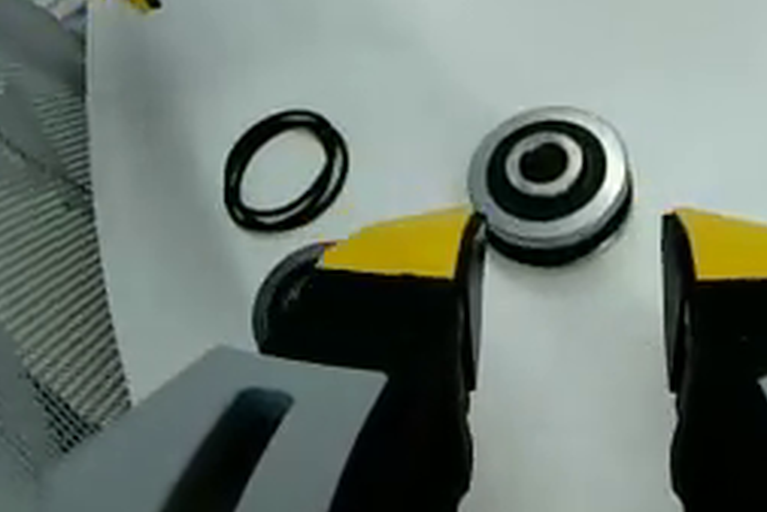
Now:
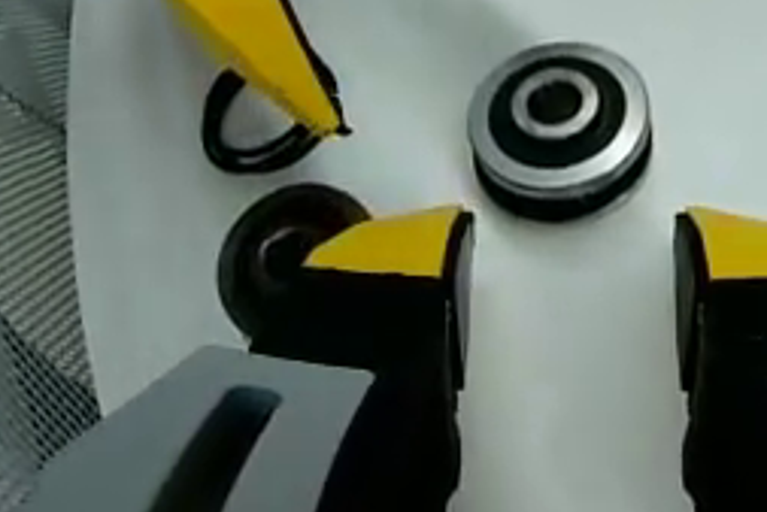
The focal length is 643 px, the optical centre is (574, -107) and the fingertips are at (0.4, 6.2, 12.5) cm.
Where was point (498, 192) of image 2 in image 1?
[497, 242]
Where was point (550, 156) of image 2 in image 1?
[541, 210]
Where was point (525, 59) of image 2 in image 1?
[517, 122]
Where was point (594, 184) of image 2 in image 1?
[581, 233]
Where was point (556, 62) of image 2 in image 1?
[544, 125]
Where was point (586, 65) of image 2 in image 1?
[571, 127]
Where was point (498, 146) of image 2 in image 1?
[495, 203]
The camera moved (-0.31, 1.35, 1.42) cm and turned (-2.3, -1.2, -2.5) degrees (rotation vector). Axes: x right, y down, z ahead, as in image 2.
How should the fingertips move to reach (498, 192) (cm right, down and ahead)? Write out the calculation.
Same point in image 1: (497, 242)
Lens distortion: too large to triangulate
Depth by eye ≈ 13.4 cm
Right of the camera ≈ -1.7 cm
Down from the camera ≈ 6.8 cm
From the fingertips = (right, down, depth) - fingertips = (-1.7, 6.8, 13.4) - (0.4, 6.2, 12.5) = (-2.1, 0.6, 0.9) cm
Between the fingers? maybe
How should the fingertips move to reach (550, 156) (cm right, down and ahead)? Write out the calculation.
Same point in image 1: (541, 210)
Lens distortion: too large to triangulate
Depth by eye ≈ 13.1 cm
Right of the camera ≈ -0.5 cm
Down from the camera ≈ 5.7 cm
From the fingertips = (right, down, depth) - fingertips = (-0.5, 5.7, 13.1) - (0.4, 6.2, 12.5) = (-0.9, -0.5, 0.6) cm
Between the fingers? maybe
